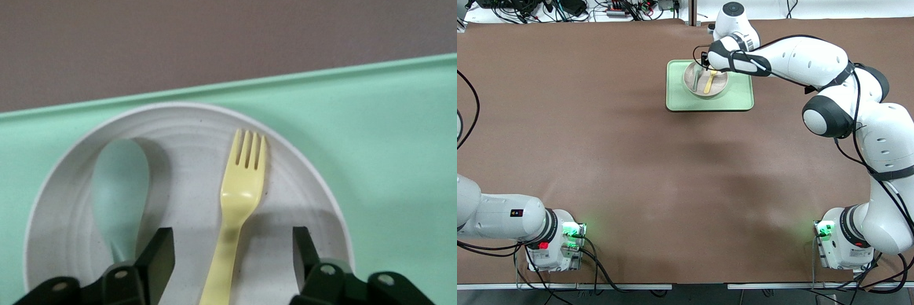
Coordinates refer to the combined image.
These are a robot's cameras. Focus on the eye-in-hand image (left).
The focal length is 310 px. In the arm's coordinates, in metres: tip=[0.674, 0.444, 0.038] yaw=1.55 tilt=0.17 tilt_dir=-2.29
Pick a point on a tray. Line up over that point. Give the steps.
Tray: at (408, 144)
Spot straight below the gripper: (239, 227)
Error right in the picture ≈ 0.103 m
Error up in the picture ≈ 0.049 m
Picture right, in the arm's axes = (cos(yaw), sin(yaw)) = (cos(1.55), sin(1.55)) = (0.021, 1.000)
Picture up, in the arm's axes = (-sin(yaw), cos(yaw)) = (-1.000, 0.021)
Move = error right × picture right + error up × picture up = 0.103 × (0.021, 1.000) + 0.049 × (-1.000, 0.021) = (-0.047, 0.104) m
New position = tip + move = (0.674, 0.444) + (-0.047, 0.104) = (0.627, 0.548) m
Length of the move = √((-0.047)² + 0.104²) = 0.114 m
Already lined up (within 0.02 m)? 0.114 ≥ 0.02, so no
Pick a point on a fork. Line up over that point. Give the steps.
Fork: at (242, 183)
Spot straight below the gripper: (239, 227)
Error right in the picture ≈ 0.002 m
Error up in the picture ≈ 0.027 m
Picture right, in the arm's axes = (cos(yaw), sin(yaw)) = (cos(1.55), sin(1.55)) = (0.021, 1.000)
Picture up, in the arm's axes = (-sin(yaw), cos(yaw)) = (-1.000, 0.021)
Move = error right × picture right + error up × picture up = 0.002 × (0.021, 1.000) + 0.027 × (-1.000, 0.021) = (-0.027, 0.003) m
New position = tip + move = (0.674, 0.444) + (-0.027, 0.003) = (0.647, 0.447) m
Length of the move = √((-0.027)² + 0.003²) = 0.027 m
Already lined up (within 0.02 m)? 0.027 ≥ 0.02, so no
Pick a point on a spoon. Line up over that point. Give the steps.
Spoon: at (119, 183)
Spot straight below the gripper: (239, 227)
Error right in the picture ≈ -0.071 m
Error up in the picture ≈ 0.028 m
Picture right, in the arm's axes = (cos(yaw), sin(yaw)) = (cos(1.55), sin(1.55)) = (0.021, 1.000)
Picture up, in the arm's axes = (-sin(yaw), cos(yaw)) = (-1.000, 0.021)
Move = error right × picture right + error up × picture up = -0.071 × (0.021, 1.000) + 0.028 × (-1.000, 0.021) = (-0.029, -0.070) m
New position = tip + move = (0.674, 0.444) + (-0.029, -0.070) = (0.645, 0.374) m
Length of the move = √((-0.029)² + (-0.070)²) = 0.076 m
Already lined up (within 0.02 m)? 0.076 ≥ 0.02, so no
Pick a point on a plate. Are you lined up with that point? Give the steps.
Plate: at (188, 152)
Spot straight below the gripper: (239, 227)
Error right in the picture ≈ -0.034 m
Error up in the picture ≈ 0.045 m
Picture right, in the arm's axes = (cos(yaw), sin(yaw)) = (cos(1.55), sin(1.55)) = (0.021, 1.000)
Picture up, in the arm's axes = (-sin(yaw), cos(yaw)) = (-1.000, 0.021)
Move = error right × picture right + error up × picture up = -0.034 × (0.021, 1.000) + 0.045 × (-1.000, 0.021) = (-0.046, -0.033) m
New position = tip + move = (0.674, 0.444) + (-0.046, -0.033) = (0.628, 0.411) m
Length of the move = √((-0.046)² + (-0.033)²) = 0.057 m
Lined up (within 0.02 m)? 0.057 ≥ 0.02, so no
